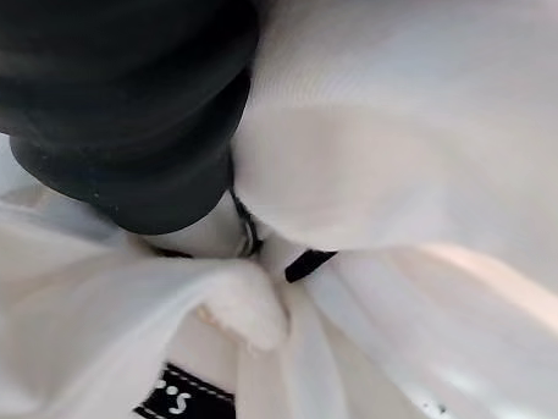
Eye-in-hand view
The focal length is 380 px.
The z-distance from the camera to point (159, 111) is 69 millimeters.
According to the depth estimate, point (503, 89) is 75 millimeters from the camera.
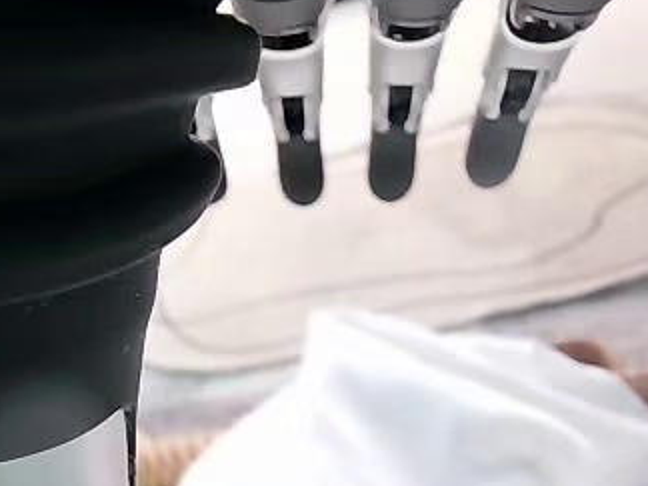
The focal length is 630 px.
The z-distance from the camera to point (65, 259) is 70 millimeters.
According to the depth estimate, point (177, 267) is 949 millimeters from the camera.
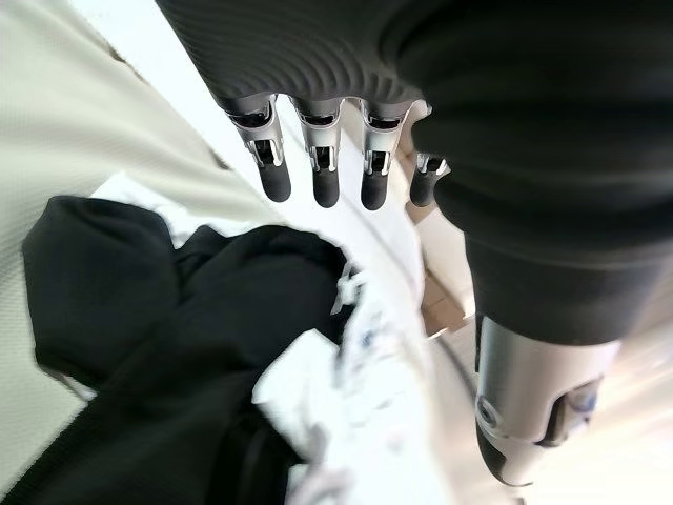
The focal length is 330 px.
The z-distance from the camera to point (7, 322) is 183 millimeters.
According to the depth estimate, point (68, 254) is 197 millimeters from the camera.
